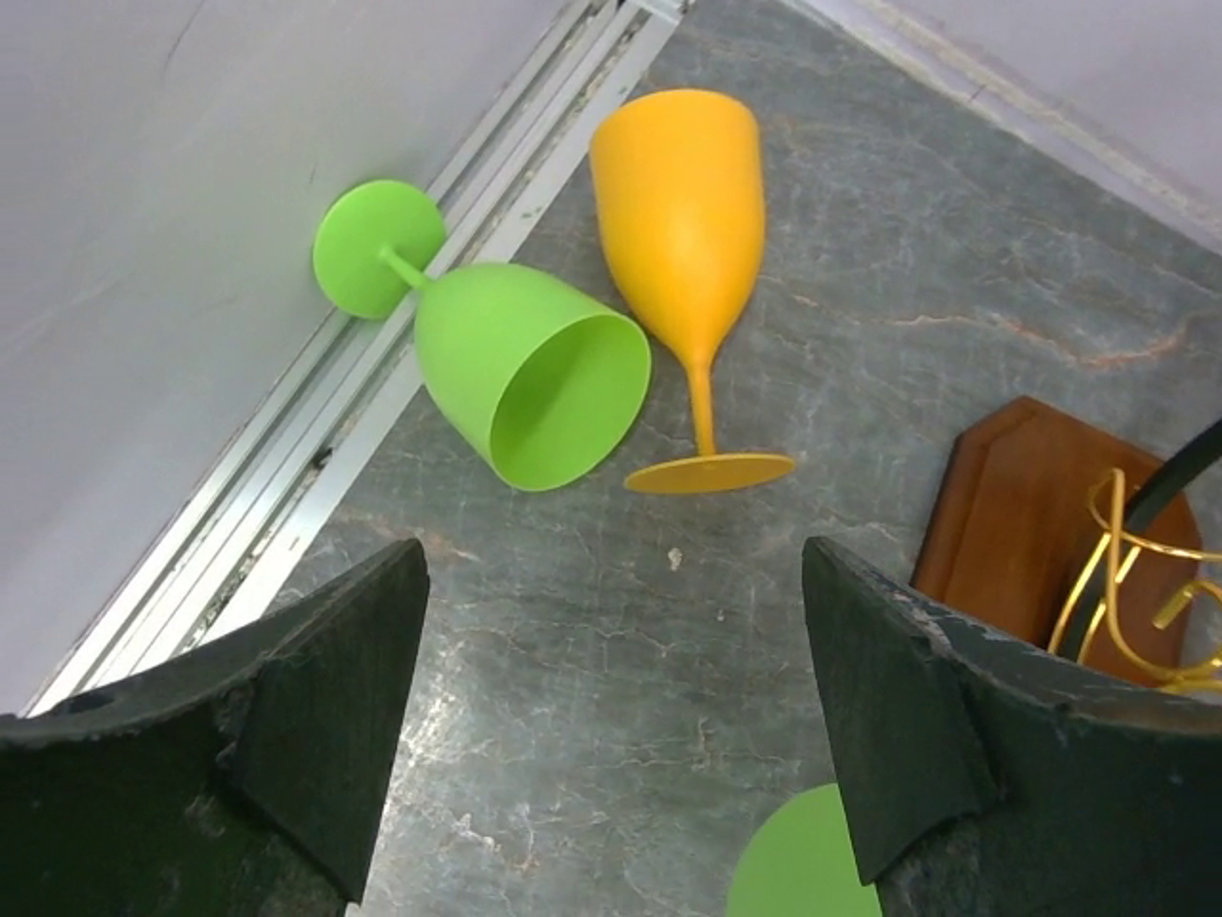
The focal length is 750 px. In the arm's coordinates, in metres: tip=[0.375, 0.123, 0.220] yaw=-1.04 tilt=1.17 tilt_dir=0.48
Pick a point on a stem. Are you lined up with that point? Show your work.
Stem: at (405, 268)
Where the gripper would land if lowered vertically: (560, 623)
Offset right in the picture: about -0.082 m
Offset up in the picture: about 0.176 m
Picture right, in the arm's axes = (cos(yaw), sin(yaw)) = (cos(-1.04), sin(-1.04)) = (0.506, -0.862)
Picture up, in the arm's axes = (-sin(yaw), cos(yaw)) = (0.862, 0.506)
Move = offset right * picture right + offset up * picture up = -0.082 * (0.506, -0.862) + 0.176 * (0.862, 0.506) = (0.110, 0.160) m
Target = tip + move = (0.375, 0.123) + (0.110, 0.160) = (0.485, 0.283) m
Distance to move = sqrt(0.110^2 + 0.160^2) = 0.194 m
Lined up (within 0.02 m)? 0.194 >= 0.02, so no
